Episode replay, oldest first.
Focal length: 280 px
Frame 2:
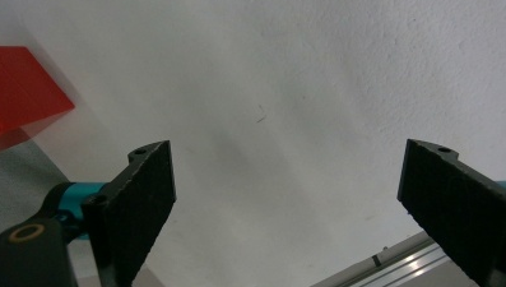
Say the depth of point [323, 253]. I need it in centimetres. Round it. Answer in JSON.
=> {"result_cm": 16}
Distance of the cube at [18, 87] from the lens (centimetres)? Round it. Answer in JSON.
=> {"result_cm": 11}
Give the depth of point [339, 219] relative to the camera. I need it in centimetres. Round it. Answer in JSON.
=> {"result_cm": 15}
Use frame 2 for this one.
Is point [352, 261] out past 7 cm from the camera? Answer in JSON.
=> {"result": true}
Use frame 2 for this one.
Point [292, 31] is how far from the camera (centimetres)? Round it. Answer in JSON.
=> {"result_cm": 12}
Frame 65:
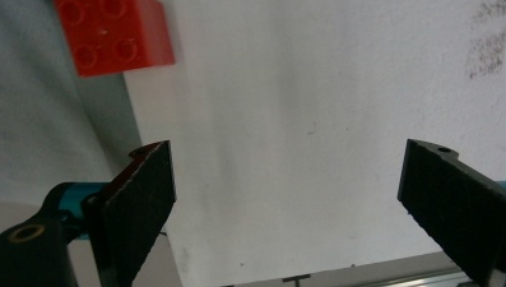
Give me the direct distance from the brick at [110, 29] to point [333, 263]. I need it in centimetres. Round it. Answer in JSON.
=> {"result_cm": 19}
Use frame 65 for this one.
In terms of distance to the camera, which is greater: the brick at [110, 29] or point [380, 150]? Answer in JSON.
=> {"result": "point [380, 150]"}
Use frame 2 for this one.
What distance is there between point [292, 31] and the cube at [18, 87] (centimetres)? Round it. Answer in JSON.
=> {"result_cm": 11}
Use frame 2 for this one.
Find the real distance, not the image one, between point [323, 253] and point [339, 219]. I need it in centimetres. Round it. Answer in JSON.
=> {"result_cm": 2}
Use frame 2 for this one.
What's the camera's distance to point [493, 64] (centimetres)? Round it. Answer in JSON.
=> {"result_cm": 13}
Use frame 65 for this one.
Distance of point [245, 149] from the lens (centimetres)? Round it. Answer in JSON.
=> {"result_cm": 17}
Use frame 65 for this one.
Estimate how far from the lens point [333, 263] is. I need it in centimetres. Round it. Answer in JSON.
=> {"result_cm": 19}
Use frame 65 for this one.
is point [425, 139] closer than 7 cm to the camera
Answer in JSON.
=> {"result": false}
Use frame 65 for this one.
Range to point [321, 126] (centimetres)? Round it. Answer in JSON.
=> {"result_cm": 17}
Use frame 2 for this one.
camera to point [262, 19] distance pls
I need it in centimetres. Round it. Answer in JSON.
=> {"result_cm": 12}
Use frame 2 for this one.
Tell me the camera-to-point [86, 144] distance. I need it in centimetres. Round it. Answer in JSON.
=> {"result_cm": 13}
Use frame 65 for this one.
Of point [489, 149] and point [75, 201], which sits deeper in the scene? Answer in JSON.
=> {"result": "point [489, 149]"}
